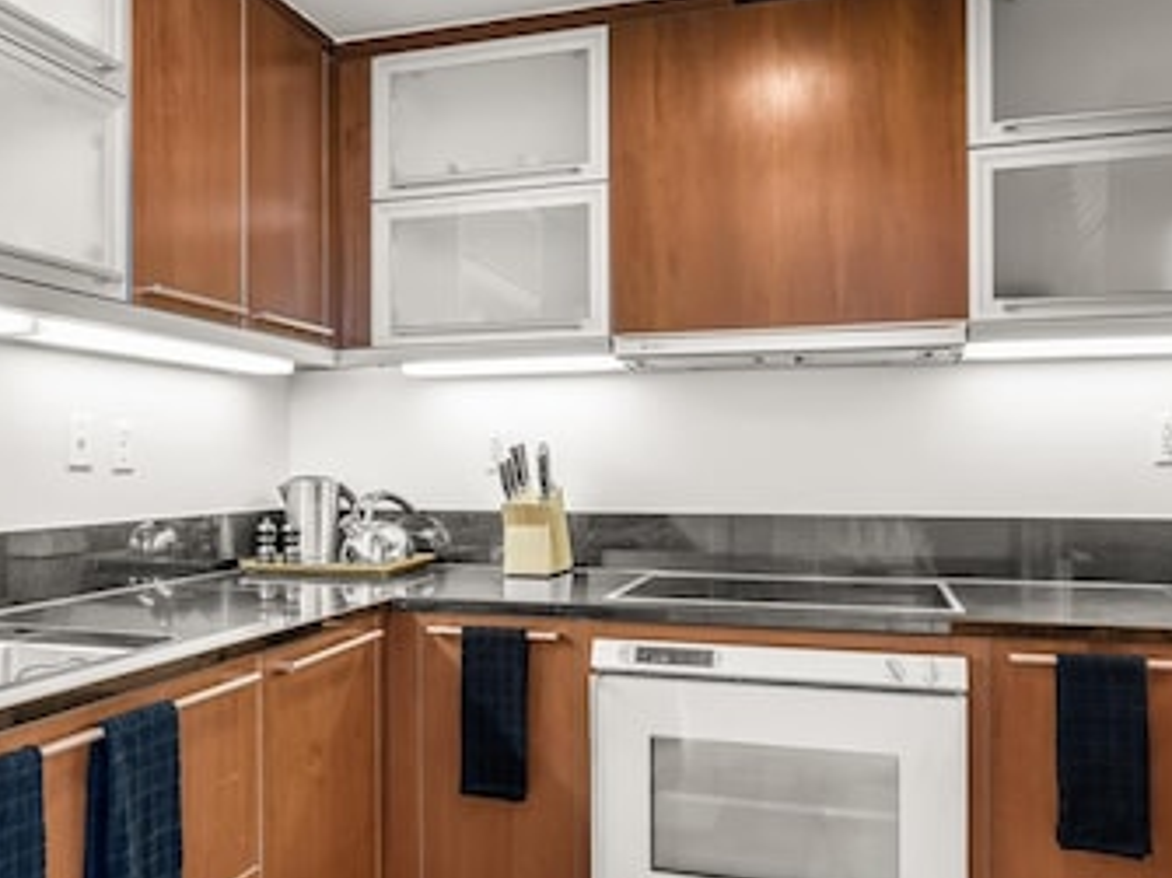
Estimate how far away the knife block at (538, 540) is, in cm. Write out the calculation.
Opposite edges: (539, 496), (539, 579)
True span ≈ 21.1 cm
Span in the image = 579 - 496 = 83 px
Focal length ≈ 1090 px
Distance from the camera = focal length * true span / span in the image = 1090 * 21.1 / 83 = 277.1 cm
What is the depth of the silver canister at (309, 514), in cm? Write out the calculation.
Opposite edges: (313, 474), (313, 566)
True span ≈ 24.6 cm
Span in the image = 566 - 474 = 92 px
Distance from the camera = focal length * true span / span in the image = 1090 * 24.6 / 92 = 291.5 cm
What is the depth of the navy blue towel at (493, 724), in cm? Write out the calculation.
Opposite edges: (496, 626), (495, 800)
True span ≈ 38.0 cm
Span in the image = sqrt((496 - 495)^2 + (800 - 626)^2) = 174 px
Distance from the camera = focal length * true span / span in the image = 1090 * 38.0 / 174 = 238.0 cm
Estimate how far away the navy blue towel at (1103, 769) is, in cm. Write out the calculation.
Opposite edges: (1104, 653), (1103, 855)
True span ≈ 37.6 cm
Span in the image = sqrt((1104 - 1103)^2 + (855 - 653)^2) = 202 px
Distance from the camera = focal length * true span / span in the image = 1090 * 37.6 / 202 = 202.9 cm
